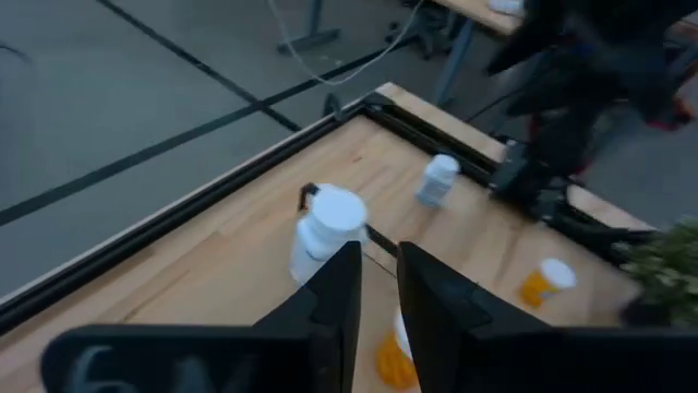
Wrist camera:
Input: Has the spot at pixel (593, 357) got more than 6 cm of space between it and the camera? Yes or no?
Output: No
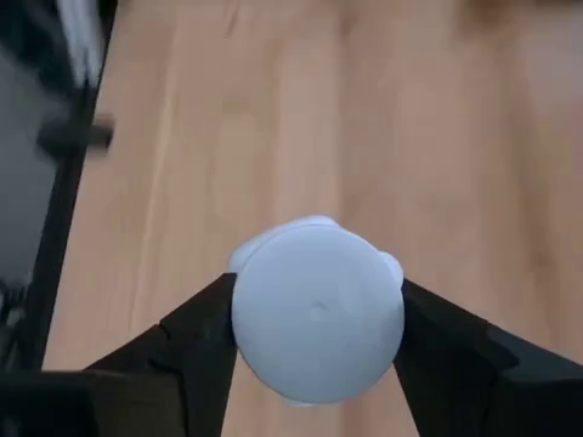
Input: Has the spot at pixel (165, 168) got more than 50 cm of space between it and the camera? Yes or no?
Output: No
